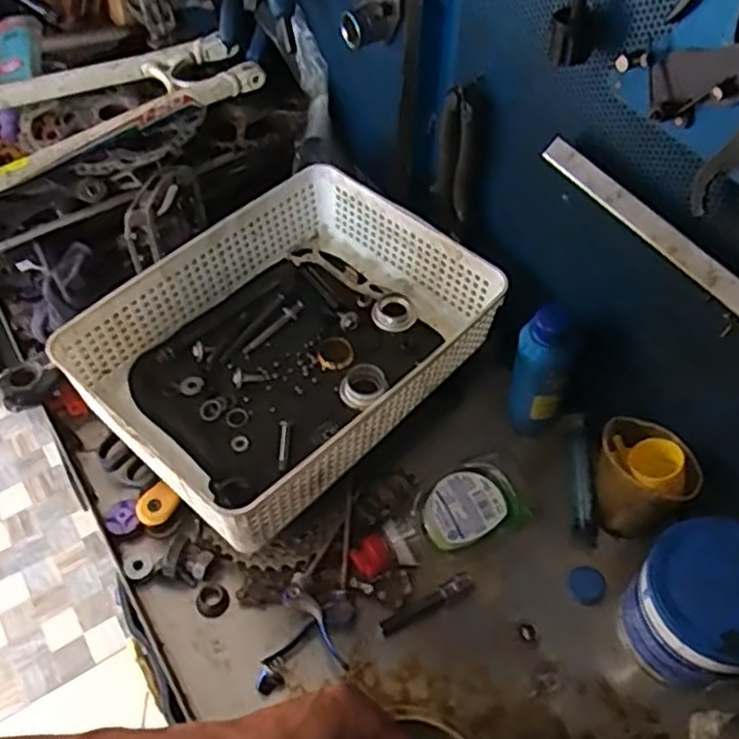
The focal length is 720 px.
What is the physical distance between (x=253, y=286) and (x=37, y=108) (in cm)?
31.9

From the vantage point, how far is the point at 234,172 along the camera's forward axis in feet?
2.612

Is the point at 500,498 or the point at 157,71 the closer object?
the point at 500,498

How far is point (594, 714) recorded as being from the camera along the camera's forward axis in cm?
54.1

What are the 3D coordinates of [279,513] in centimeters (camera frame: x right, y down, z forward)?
(-6.9, 11.1, 55.6)

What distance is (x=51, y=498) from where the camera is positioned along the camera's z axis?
155.5 centimetres

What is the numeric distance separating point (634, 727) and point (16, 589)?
1.289 meters

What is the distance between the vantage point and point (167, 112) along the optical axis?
753mm

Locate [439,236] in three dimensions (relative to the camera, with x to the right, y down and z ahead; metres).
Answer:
(0.065, -0.124, 0.669)

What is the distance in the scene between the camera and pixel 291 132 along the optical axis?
0.787m

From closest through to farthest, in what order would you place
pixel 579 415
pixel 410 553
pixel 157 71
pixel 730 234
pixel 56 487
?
pixel 730 234, pixel 410 553, pixel 579 415, pixel 157 71, pixel 56 487

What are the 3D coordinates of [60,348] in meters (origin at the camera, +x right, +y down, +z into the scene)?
(-0.258, -0.017, 0.603)

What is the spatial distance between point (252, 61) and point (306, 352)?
0.353 m

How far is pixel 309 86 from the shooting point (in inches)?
32.58

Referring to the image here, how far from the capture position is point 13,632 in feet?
4.527

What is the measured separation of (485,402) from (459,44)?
12.98 inches

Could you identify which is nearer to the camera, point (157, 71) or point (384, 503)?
point (384, 503)

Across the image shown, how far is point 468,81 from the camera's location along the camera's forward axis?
0.594 meters

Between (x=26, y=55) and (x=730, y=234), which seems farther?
(x=26, y=55)

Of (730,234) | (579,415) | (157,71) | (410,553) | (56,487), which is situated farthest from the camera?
(56,487)

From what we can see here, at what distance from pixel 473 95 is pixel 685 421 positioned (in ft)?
1.028

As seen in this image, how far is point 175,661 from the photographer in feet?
1.843

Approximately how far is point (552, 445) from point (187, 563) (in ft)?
1.137
